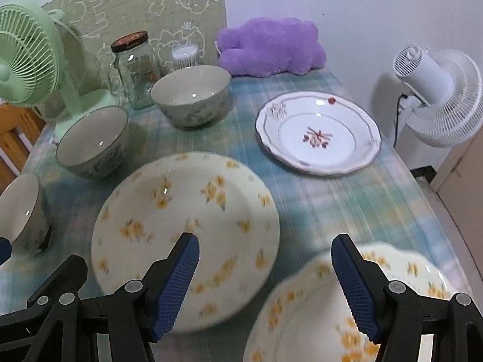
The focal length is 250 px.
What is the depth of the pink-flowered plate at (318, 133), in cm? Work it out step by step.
Real size ≈ 17.5 cm
Opposite edges: (255, 122), (381, 143)
Size in pixels = √((381 − 255)² + (143 − 122)²) = 128 px
Depth = focal length × real size / size in pixels = 250 × 17.5 / 128 = 34.2 cm
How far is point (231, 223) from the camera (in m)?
0.257
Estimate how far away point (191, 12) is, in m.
0.418
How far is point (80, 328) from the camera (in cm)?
5.2
